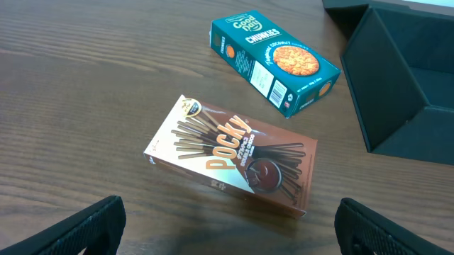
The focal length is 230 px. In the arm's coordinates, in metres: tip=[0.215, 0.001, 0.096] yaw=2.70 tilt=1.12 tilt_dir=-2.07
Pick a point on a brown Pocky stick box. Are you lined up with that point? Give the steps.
Brown Pocky stick box: pixel (240, 155)
Where the gripper would land if lowered straight down: (212, 253)
Error right in the picture ≈ 0.020 m
Error up in the picture ≈ 0.076 m
Picture right, in the arm's axes = (cos(yaw), sin(yaw)) = (cos(2.70), sin(2.70)) = (-0.904, 0.427)
Picture up, in the arm's axes = (-sin(yaw), cos(yaw)) = (-0.427, -0.904)
Move = error right · picture right + error up · picture up = 0.020 · (-0.904, 0.427) + 0.076 · (-0.427, -0.904) = (-0.051, -0.060) m
New position = tip + move = (0.215, 0.001) + (-0.051, -0.060) = (0.164, -0.059) m
Distance to move = √((-0.051)² + (-0.060)²) = 0.079 m
Lined up (within 0.02 m)? 0.079 ≥ 0.02, so no
